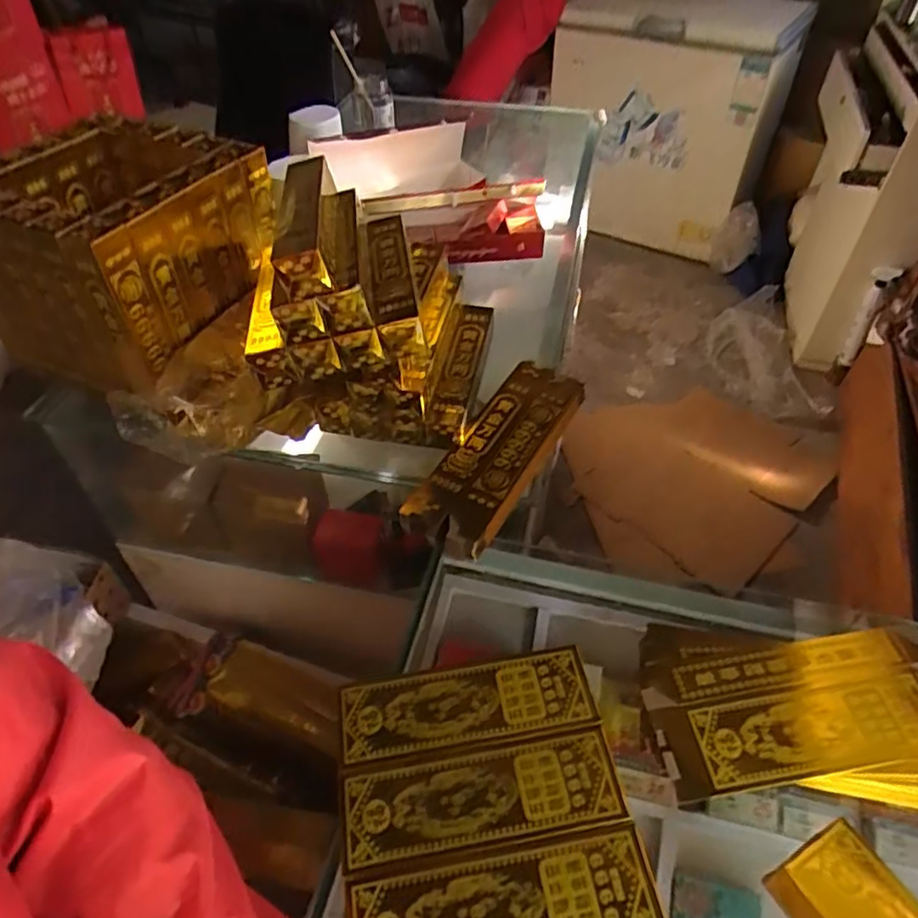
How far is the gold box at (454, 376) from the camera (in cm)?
77.8
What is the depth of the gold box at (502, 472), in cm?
71.5
